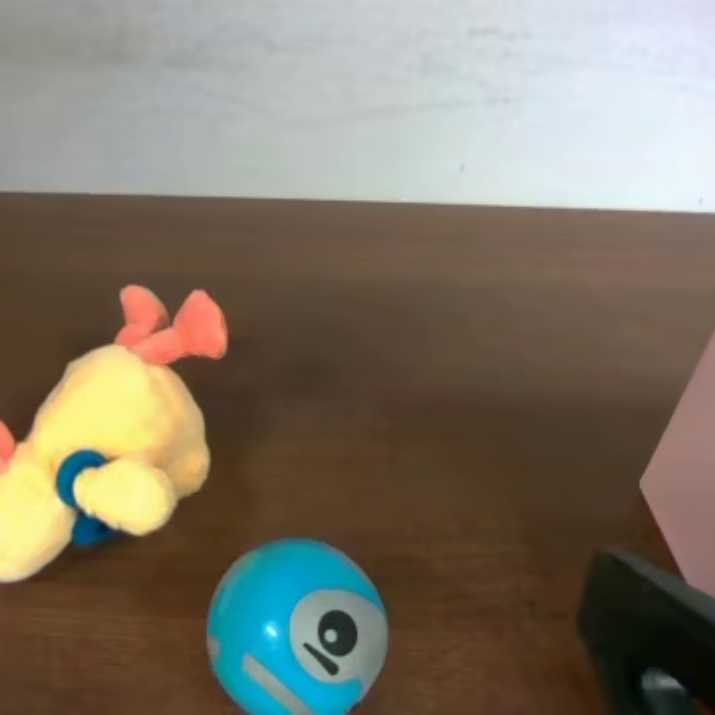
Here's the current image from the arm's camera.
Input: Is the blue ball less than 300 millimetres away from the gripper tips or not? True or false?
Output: true
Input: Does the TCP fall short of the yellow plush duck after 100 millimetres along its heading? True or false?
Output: true
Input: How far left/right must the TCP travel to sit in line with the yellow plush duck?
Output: 69 millimetres left
